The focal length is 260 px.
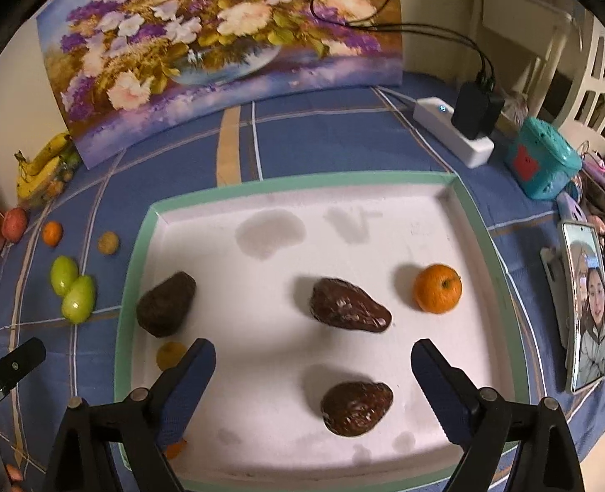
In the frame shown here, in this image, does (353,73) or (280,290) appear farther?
(353,73)

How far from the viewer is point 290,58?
0.31 metres

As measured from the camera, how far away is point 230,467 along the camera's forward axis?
0.397ft

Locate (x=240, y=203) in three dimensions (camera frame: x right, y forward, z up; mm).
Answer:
(-56, 223, 39)

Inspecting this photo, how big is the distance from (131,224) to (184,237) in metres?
0.09

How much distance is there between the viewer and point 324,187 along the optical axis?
21.4 cm

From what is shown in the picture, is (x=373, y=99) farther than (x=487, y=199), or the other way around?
(x=373, y=99)

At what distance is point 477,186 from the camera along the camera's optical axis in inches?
9.01

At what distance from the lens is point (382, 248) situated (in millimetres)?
197

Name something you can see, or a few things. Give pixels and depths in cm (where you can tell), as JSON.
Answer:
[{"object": "flower painting", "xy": [212, 55]}, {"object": "white tray", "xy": [470, 217], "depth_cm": 18.5}]

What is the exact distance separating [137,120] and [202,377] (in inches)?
16.56

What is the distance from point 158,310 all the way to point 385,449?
18.3cm

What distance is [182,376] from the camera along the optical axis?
7.3cm

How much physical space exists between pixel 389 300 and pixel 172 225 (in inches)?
8.28

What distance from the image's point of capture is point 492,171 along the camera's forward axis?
24.1 centimetres

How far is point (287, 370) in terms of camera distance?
0.16m

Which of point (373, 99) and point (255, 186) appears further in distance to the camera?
point (373, 99)

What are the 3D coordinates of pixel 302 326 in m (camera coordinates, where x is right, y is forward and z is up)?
(0.000, 0.171, -0.056)
